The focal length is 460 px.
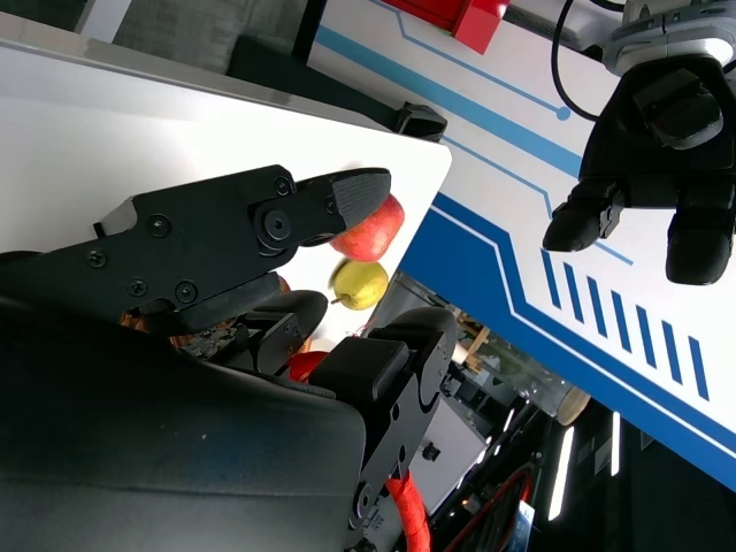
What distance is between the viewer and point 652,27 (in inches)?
10.27

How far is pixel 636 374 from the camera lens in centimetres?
78.0

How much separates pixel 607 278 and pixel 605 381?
205 mm

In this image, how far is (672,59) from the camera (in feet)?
0.85

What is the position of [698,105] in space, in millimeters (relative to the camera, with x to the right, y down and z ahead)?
(165, -88, 226)

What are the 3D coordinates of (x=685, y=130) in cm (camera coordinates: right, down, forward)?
(15.7, -7.4, 22.4)

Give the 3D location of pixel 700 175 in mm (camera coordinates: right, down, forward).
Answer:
(189, -60, 256)

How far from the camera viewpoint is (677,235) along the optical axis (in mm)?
259

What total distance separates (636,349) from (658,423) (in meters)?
0.15

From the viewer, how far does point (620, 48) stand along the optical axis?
0.28m

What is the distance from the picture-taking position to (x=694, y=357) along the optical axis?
0.72 meters

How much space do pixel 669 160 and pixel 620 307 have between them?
0.55m

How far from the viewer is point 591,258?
73.3cm

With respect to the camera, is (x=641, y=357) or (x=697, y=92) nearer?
(x=697, y=92)

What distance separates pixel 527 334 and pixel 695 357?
0.27m

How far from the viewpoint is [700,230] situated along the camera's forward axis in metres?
0.25

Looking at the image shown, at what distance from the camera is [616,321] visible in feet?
2.48

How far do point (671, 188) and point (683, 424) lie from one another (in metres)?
0.69

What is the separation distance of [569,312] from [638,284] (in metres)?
0.12
